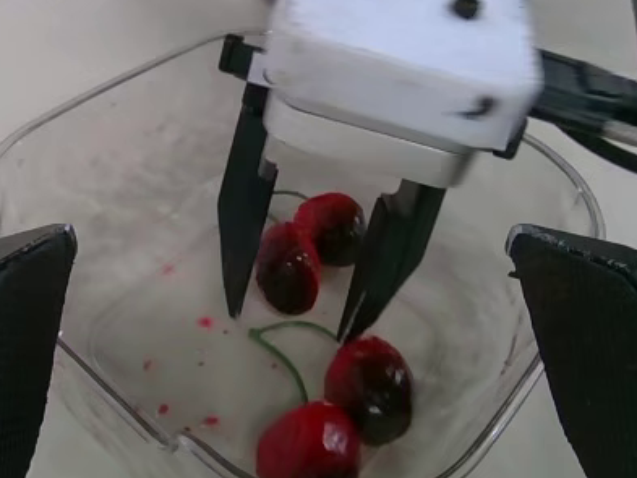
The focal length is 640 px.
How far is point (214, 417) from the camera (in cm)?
20.7
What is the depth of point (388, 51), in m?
0.109
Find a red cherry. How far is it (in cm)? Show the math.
Pixel: (307, 456)
Edge pixels: (262, 438), (359, 457)
Size in the image = sqrt((359 - 262)^2 + (457 - 438)^2) = 99 px
Actual size: about 2.9 cm
Depth = focal length * actual size / size in the image = 640 * 2.9 / 99 = 18.7 cm
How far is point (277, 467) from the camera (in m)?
0.182
